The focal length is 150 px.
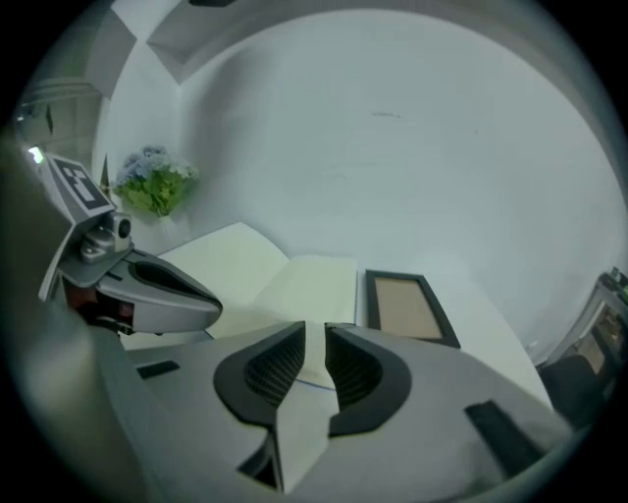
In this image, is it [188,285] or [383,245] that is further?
[383,245]

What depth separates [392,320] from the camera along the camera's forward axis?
0.533 ft

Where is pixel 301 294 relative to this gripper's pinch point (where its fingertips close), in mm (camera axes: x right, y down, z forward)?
(-13, 13, 112)

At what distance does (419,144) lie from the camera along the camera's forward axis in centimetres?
17.9

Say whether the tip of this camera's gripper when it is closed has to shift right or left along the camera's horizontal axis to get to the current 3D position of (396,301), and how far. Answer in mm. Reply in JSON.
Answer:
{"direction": "right", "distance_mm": 124}

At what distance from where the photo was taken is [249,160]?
268mm

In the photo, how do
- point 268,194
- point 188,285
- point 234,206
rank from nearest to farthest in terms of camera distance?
point 188,285 → point 268,194 → point 234,206

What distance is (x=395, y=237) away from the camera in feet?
0.817

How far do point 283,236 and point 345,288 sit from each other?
172 mm

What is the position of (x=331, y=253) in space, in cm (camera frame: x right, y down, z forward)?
(3.2, 0.6, 29.8)

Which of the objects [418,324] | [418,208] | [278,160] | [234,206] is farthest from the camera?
[234,206]

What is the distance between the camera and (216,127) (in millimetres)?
250

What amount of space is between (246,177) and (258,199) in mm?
57

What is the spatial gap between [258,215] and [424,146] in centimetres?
34.2

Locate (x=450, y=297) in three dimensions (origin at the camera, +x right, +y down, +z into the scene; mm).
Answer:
(234, 80, 197)

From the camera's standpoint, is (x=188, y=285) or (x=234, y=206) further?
(x=234, y=206)

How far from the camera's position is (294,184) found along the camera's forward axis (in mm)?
264

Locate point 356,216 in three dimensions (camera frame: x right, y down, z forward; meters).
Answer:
(0.074, -0.061, 0.256)

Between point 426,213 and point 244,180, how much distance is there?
14.32 inches

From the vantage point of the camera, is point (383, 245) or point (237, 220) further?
point (237, 220)

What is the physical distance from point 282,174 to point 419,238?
11.11 inches

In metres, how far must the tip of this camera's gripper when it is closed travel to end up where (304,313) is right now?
0.085

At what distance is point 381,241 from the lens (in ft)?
0.852

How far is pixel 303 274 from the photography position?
10.21 inches

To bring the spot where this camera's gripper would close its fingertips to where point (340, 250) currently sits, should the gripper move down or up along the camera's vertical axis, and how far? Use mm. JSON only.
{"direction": "up", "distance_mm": 55}

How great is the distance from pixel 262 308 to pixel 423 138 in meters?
0.359

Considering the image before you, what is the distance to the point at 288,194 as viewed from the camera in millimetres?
275
